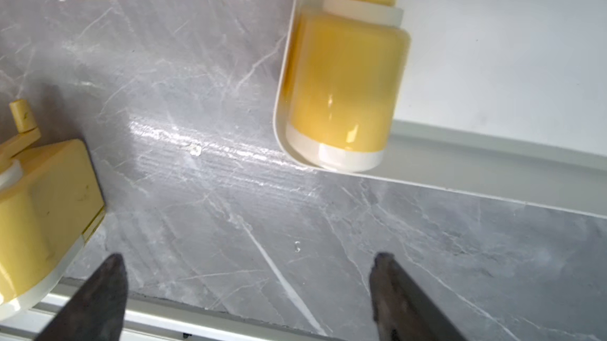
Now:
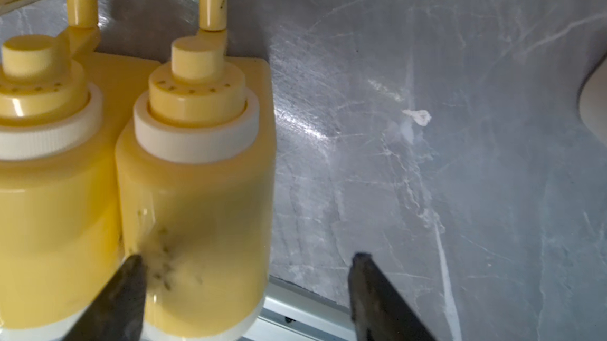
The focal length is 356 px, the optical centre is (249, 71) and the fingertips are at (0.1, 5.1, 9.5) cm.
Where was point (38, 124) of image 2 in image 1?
out of view
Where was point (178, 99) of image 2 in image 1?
out of view
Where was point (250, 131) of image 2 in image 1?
[11, 178]
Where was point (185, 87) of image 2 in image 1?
out of view
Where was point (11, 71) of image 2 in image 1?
out of view
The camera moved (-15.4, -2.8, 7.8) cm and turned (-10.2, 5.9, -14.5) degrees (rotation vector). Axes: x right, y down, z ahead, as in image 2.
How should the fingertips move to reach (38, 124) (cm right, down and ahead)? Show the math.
Match in image 1: out of view, so can't triangulate
Estimated depth ≈ 9.3 cm
Right of the camera = (x - centre x) × depth / focal length = (38 - 249) × 9.3 / 356 = -5.5 cm
Down from the camera = (y - centre y) × depth / focal length = (124 - 71) × 9.3 / 356 = 1.4 cm
Offset = (right, down, depth) - fingertips = (-5.5, 1.4, 9.3) - (0.1, 5.1, 9.5) = (-5.6, -3.7, -0.2) cm
Between the fingers? no
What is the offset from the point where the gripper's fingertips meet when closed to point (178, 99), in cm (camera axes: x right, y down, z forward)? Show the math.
Match in image 1: out of view, so can't triangulate
Estimated depth ≈ 8.9 cm
Right of the camera = (x - centre x) × depth / focal length = (178 - 249) × 8.9 / 356 = -1.8 cm
Down from the camera = (y - centre y) × depth / focal length = (99 - 71) × 8.9 / 356 = 0.7 cm
Offset = (right, down, depth) - fingertips = (-1.8, 0.7, 8.9) - (0.1, 5.1, 9.5) = (-1.9, -4.4, -0.6) cm
Between the fingers? no
